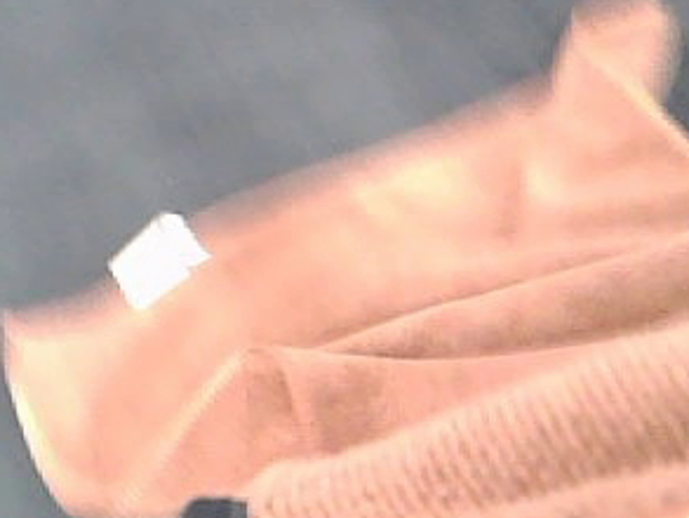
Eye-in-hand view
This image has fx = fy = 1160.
The real-world distance between the surface at (146, 243) and the surface at (118, 137) is approximately 5.2 cm.
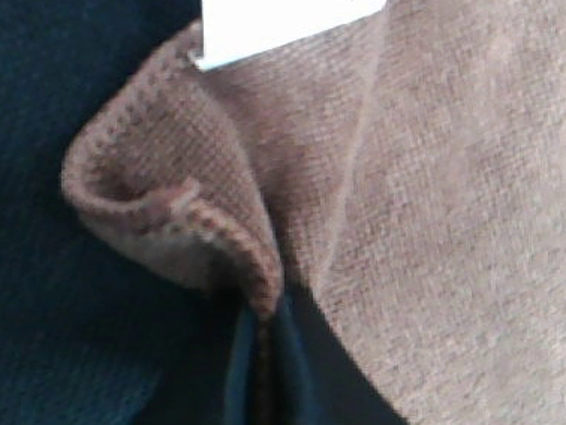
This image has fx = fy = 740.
The real-world distance between the surface at (351, 286) and the surface at (205, 395) is approximately 4.8 cm.
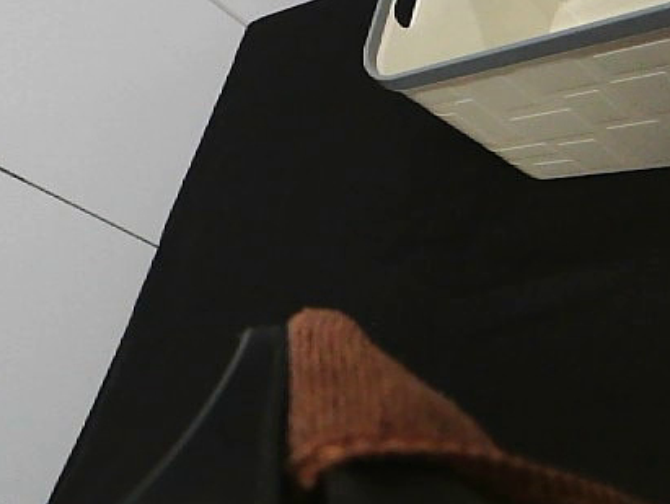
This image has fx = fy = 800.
The real-world distance between the surface at (250, 217) and the surface at (289, 204) is approximately 7.7 cm.
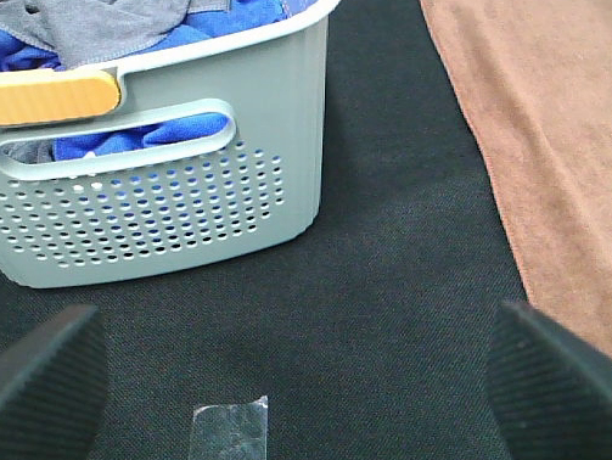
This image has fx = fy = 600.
The real-world distance between the surface at (291, 85) and the surface at (240, 39) is approximately 4.6 cm.
